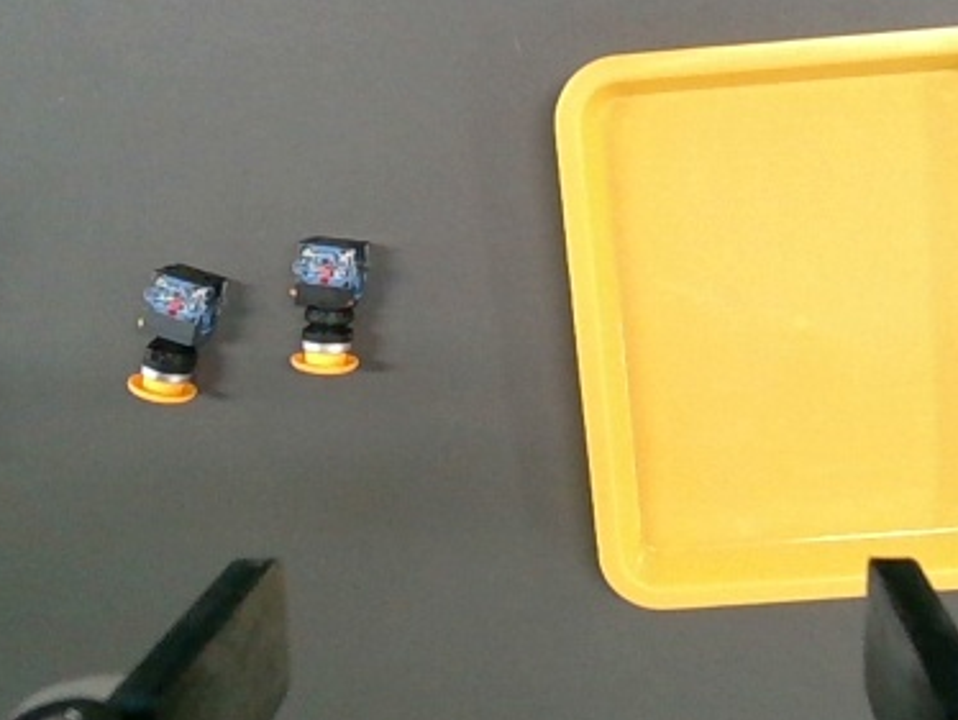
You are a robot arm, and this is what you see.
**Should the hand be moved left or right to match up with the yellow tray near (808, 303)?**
right

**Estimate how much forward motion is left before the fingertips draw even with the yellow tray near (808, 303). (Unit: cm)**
42.6

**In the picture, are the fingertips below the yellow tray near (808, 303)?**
yes

